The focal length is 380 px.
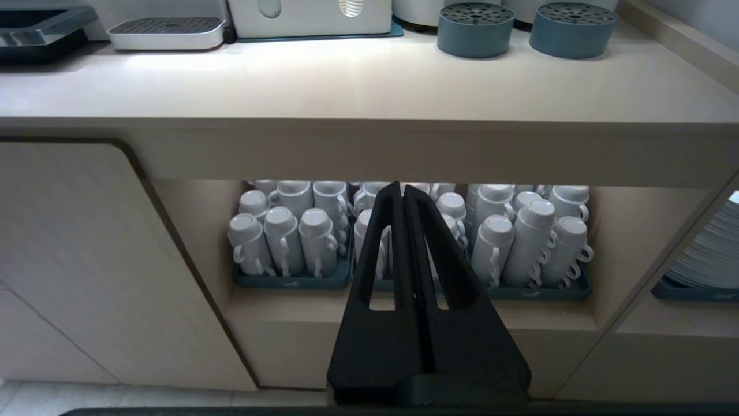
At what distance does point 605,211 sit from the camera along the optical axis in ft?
2.550

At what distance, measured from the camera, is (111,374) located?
104.9 centimetres

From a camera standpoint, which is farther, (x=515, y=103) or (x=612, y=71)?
(x=612, y=71)

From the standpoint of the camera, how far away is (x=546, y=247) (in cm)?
76.9

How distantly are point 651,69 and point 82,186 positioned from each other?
862 millimetres

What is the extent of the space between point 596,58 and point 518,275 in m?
0.459

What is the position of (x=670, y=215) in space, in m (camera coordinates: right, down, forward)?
(0.481, 0.006, 0.599)

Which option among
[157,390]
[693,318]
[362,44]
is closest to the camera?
[362,44]

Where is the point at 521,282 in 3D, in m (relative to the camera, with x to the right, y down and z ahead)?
(0.340, 0.160, 0.849)

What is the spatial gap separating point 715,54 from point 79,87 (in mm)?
914

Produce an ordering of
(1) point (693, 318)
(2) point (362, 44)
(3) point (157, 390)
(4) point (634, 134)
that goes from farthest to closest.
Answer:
(3) point (157, 390), (1) point (693, 318), (2) point (362, 44), (4) point (634, 134)

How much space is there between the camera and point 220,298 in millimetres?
820

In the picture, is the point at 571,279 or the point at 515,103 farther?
the point at 571,279

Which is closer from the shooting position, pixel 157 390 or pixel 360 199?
pixel 360 199

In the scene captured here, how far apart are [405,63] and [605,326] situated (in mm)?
674

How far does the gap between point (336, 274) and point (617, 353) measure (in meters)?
0.668

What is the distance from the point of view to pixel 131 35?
25.06 inches

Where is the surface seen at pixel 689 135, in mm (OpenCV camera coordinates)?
(389, -93, 456)

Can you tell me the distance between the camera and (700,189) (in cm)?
54.0

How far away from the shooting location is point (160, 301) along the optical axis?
76.8 centimetres

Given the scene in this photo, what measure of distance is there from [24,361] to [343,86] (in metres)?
1.193

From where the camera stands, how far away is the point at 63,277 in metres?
0.726

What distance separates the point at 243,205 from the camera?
0.847 meters
